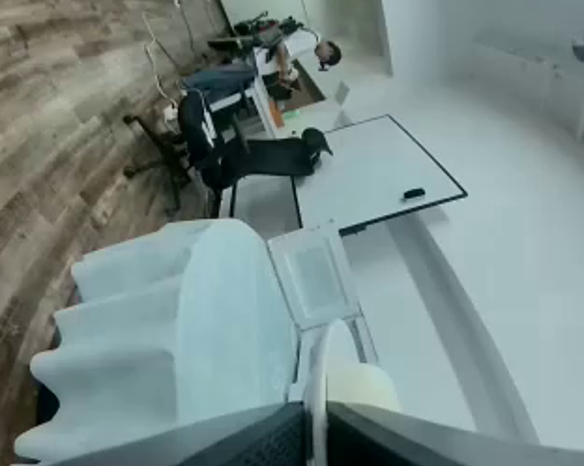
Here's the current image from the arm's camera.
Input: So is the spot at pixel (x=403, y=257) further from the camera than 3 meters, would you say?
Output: no
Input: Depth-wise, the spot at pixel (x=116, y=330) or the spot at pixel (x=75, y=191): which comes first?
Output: spot at pixel (x=116, y=330)
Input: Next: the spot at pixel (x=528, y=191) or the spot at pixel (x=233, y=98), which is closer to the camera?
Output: spot at pixel (x=528, y=191)
